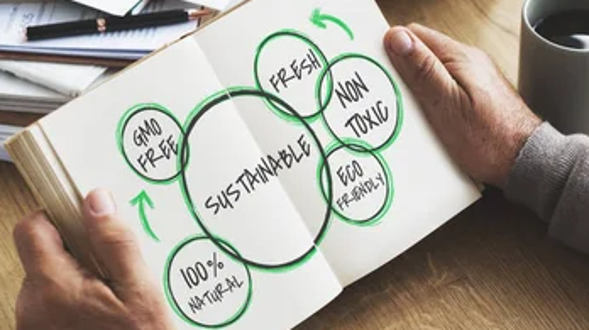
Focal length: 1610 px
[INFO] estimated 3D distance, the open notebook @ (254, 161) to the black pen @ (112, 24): 19.8cm
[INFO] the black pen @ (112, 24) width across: 1.2cm
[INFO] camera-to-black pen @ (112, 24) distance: 122.4cm
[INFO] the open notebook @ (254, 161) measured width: 25.6cm
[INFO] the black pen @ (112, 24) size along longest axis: 13.9cm
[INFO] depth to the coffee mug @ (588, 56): 113.4cm
